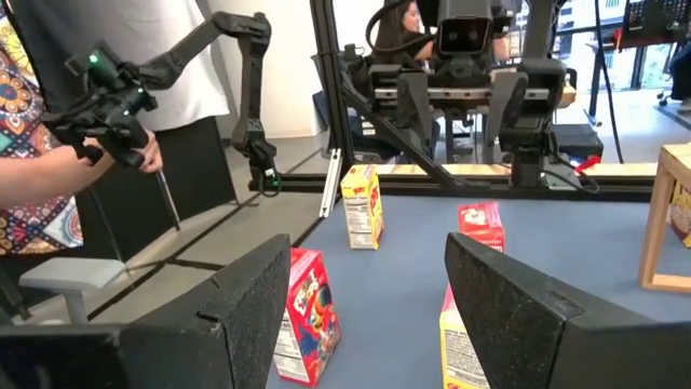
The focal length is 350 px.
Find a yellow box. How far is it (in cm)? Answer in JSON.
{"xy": [358, 183], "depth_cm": 52.5}
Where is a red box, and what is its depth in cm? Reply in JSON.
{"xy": [310, 329], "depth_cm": 34.3}
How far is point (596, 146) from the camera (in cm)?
183.3
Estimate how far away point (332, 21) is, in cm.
65.6
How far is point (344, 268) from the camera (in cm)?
53.5
